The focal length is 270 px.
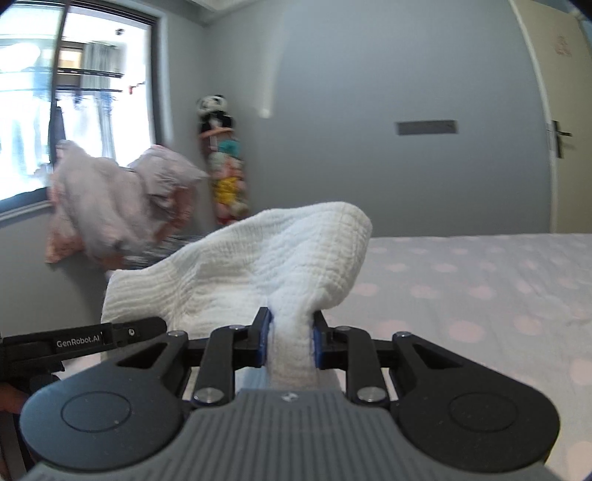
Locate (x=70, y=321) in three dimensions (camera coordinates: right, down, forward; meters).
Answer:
(-1.077, 0.354, 1.009)

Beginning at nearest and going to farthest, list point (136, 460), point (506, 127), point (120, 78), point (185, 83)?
1. point (136, 460)
2. point (506, 127)
3. point (185, 83)
4. point (120, 78)

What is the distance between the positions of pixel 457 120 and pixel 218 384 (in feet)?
6.369

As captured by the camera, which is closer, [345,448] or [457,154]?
[345,448]

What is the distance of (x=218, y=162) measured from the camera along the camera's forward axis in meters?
1.918

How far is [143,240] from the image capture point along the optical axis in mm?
1183

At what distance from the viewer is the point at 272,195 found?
2068mm

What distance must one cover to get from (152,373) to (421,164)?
6.116ft

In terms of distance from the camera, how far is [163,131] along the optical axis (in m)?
1.684

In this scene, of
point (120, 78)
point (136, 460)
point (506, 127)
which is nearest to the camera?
point (136, 460)

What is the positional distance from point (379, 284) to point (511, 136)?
1563mm

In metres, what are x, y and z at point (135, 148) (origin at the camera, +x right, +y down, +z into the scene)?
(-1.487, -0.965, 2.254)

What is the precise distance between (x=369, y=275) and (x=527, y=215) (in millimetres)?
1490

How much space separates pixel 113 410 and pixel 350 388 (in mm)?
56

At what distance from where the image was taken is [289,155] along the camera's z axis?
6.352 ft

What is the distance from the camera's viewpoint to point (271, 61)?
1.755m

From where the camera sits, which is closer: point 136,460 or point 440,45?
point 136,460

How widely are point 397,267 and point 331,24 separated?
182.4cm

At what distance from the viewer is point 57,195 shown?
908mm

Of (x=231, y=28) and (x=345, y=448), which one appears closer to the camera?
(x=345, y=448)

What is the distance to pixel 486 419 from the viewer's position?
0.133 ft

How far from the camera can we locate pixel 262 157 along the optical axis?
201.7 centimetres

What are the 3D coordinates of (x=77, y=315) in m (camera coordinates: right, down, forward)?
(-1.053, 0.329, 1.051)
